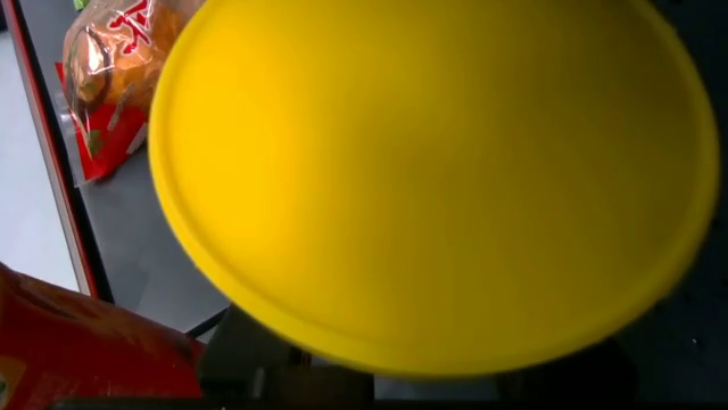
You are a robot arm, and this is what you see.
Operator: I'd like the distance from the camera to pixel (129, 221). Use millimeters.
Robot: ~284 mm
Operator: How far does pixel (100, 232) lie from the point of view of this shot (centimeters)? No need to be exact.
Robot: ~28 cm
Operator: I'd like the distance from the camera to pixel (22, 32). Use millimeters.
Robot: ~418 mm
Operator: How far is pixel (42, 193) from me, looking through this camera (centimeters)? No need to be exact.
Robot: ~30 cm
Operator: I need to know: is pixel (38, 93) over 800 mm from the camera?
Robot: no
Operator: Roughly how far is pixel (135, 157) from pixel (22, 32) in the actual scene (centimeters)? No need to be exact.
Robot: ~26 cm
